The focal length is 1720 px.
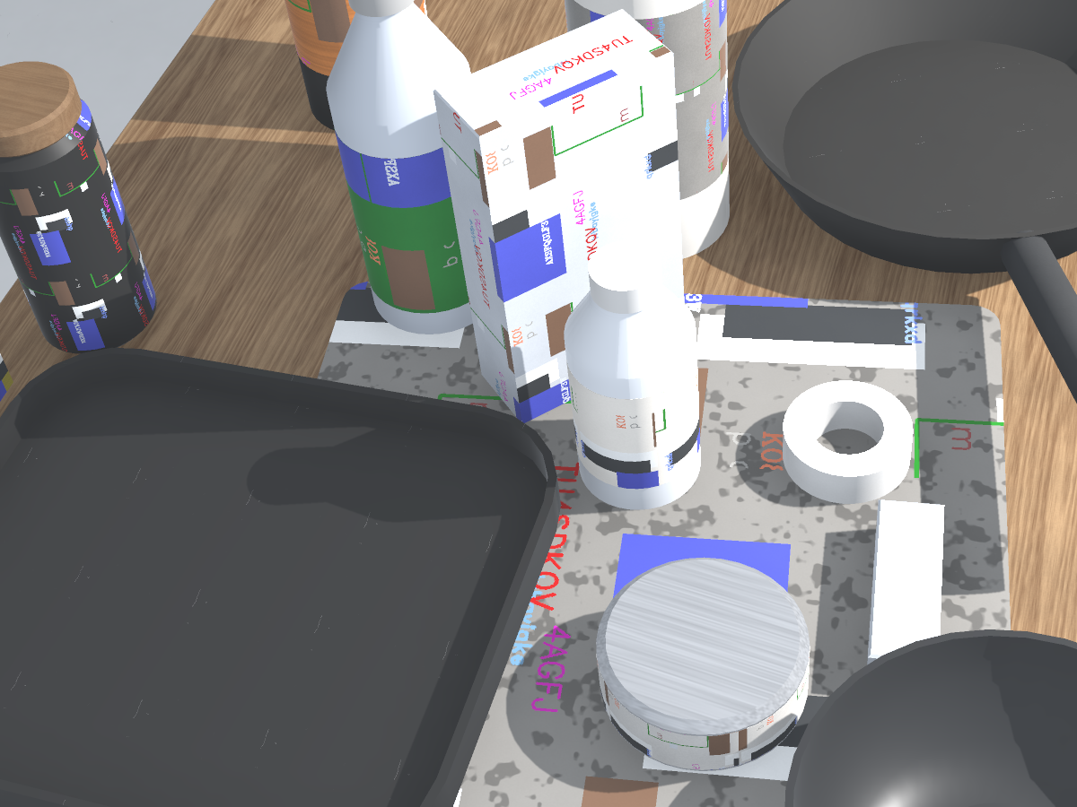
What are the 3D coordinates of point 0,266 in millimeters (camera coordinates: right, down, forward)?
(-637, -162, 2039)

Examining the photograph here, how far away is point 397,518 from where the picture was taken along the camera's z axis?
2.566 ft

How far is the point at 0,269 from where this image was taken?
2035 millimetres

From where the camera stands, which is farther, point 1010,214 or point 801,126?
point 801,126

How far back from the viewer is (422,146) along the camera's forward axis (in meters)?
0.778

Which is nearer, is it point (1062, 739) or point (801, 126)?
point (1062, 739)

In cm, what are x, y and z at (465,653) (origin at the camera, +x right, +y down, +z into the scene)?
(-3.1, 10.6, 72.9)

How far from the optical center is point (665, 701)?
0.667 metres

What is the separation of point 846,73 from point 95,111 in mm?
1476

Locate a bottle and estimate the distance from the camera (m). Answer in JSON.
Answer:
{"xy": [634, 381], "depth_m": 0.714}

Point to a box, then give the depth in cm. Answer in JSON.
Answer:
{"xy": [557, 189], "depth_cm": 73.1}

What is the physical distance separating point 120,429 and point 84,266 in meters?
0.081

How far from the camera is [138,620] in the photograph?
0.757 m

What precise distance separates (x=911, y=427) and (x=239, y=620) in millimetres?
309

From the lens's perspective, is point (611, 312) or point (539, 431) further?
point (539, 431)

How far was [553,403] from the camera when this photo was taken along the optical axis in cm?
81.9

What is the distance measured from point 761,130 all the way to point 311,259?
0.811ft

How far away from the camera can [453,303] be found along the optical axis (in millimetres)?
851

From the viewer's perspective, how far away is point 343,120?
2.552 feet
